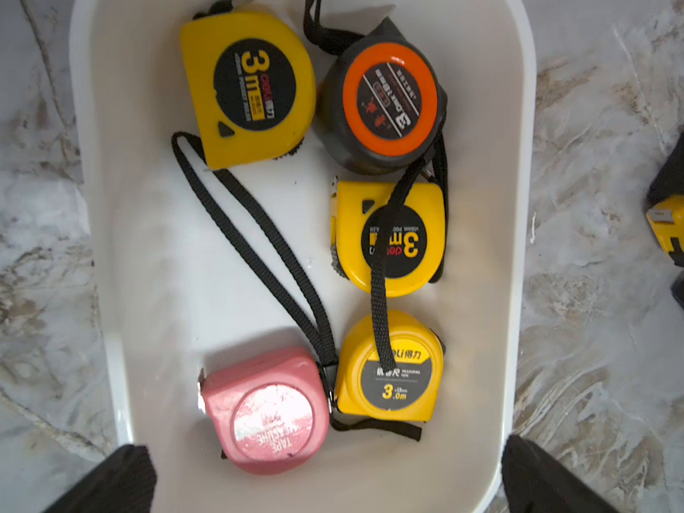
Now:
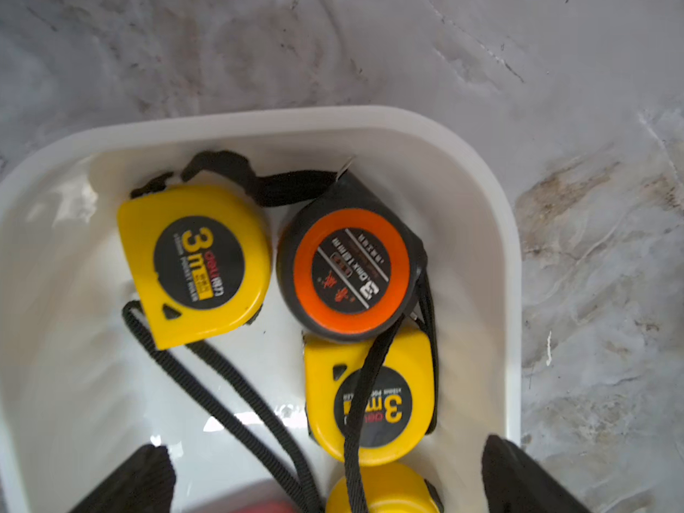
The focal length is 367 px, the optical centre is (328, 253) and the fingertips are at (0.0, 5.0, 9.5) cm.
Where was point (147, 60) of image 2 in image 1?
out of view
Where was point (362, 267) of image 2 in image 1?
[398, 99]
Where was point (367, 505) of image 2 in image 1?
[388, 327]
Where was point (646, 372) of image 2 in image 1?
[608, 258]
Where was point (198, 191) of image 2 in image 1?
[260, 18]
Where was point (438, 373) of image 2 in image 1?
[448, 222]
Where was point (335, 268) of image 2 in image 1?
[377, 96]
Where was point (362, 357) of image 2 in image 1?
[388, 193]
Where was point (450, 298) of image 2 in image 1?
[463, 151]
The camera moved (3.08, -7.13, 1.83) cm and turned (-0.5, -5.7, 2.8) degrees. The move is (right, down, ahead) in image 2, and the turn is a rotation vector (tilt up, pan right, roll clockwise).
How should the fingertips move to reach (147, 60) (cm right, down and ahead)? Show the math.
In image 1: out of view, so can't triangulate
Depth ≈ 15.3 cm
Right of the camera ≈ -7.5 cm
Down from the camera ≈ -7.5 cm
Offset = (right, down, depth) − fingertips = (-7.5, -7.5, 15.3) − (0.0, 5.0, 9.5) = (-7.5, -12.5, 5.8) cm
Between the fingers? no
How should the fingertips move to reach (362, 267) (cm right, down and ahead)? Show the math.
In image 1: (398, 99)
Lens distortion: small
Without the rotation = (398, 99) rotated by (0.5, 5.7, -2.8) degrees = (429, 87)
Disparity in y = 87 − 267 = -180 px
Pixels from centre = 87 − 253 = -166 px
Depth = (focal length × move down − pixels from centre × move ahead) / disparity = (367 × (-7.13) − (-166) × 1.83) / (-180) = (-2616.71 − (-303.78)) / (-180) = -2312.93 / (-180) = 12.8 cm
Right of the camera = (x − centre x) × depth / focal length = (362 − 328) × 12.8 / 367 = 1.2 cm
Down from the camera = (y − centre y) × depth / focal length = (267 − 253) × 12.8 / 367 = 0.5 cm
Offset = (right, down, depth) − fingertips = (1.2, 0.5, 12.8) − (0.0, 5.0, 9.5) = (1.2, -4.5, 3.3) cm
Between the fingers? no
